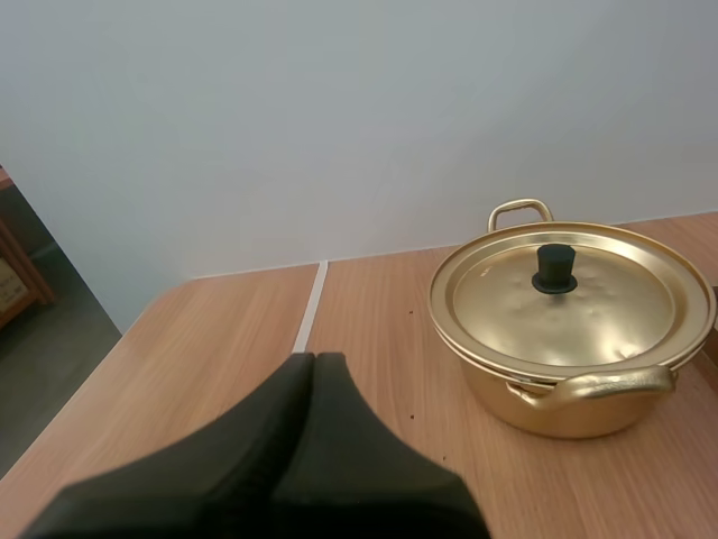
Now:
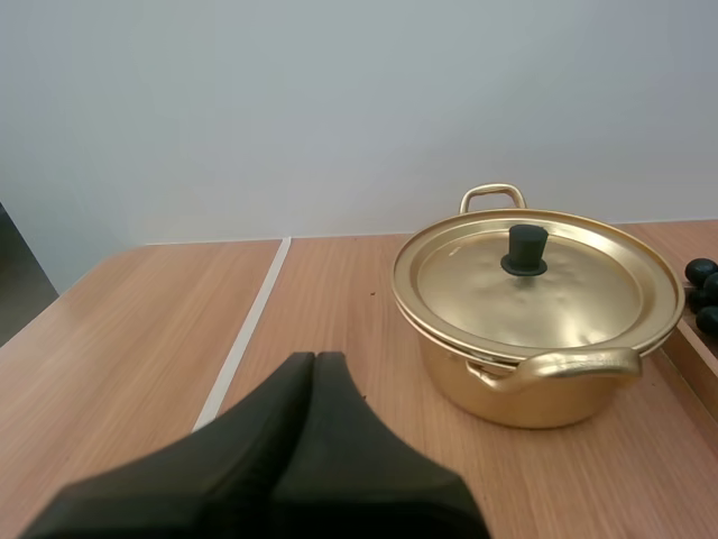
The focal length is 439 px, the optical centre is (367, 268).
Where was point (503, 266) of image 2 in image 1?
[534, 285]
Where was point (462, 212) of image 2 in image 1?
[491, 230]
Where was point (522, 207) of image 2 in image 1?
[549, 220]
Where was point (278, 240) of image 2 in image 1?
[316, 265]
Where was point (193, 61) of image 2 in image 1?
[224, 108]
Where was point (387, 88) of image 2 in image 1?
[407, 113]
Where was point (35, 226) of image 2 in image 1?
[93, 270]
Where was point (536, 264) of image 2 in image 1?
[566, 281]
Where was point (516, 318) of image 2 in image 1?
[551, 336]
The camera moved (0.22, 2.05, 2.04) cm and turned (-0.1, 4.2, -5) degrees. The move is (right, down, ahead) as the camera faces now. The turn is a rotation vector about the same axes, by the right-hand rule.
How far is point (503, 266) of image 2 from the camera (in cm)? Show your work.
In image 1: (534, 285)
Lens distortion: small
Without the rotation = (534, 285) rotated by (0.1, -4.2, 5) degrees = (496, 297)
Shift in y = 297 - 266 = 31 px
Pixels from centre = 297 - 268 = 29 px
Depth = (focal length · move down - pixels from centre · move ahead) / shift = (439 · 2.05 - 29 · 2.04) / 31 = (899.95 - 59.16) / 31 = 840.79 / 31 = 27.1 cm
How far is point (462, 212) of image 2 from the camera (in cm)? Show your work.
In image 1: (491, 230)
Lens distortion: small
Without the rotation = (491, 230) rotated by (0.1, -4.2, 5) degrees = (460, 239)
Shift in y = 239 - 212 = 27 px
Pixels from centre = 239 - 268 = -29 px
Depth = (focal length · move down - pixels from centre · move ahead) / shift = (439 · 2.05 - (-29) · 2.04) / 27 = (899.95 - (-59.16)) / 27 = 959.11 / 27 = 35.5 cm
